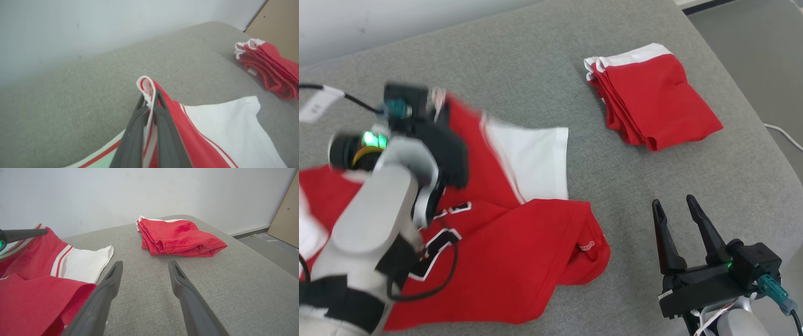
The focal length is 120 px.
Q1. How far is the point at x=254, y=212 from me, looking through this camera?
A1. 0.727 meters

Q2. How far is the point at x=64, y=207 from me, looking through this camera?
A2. 0.477 meters

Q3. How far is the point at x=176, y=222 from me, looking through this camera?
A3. 0.311 meters

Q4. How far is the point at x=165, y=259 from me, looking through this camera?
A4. 0.236 meters

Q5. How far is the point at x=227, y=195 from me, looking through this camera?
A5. 0.617 meters

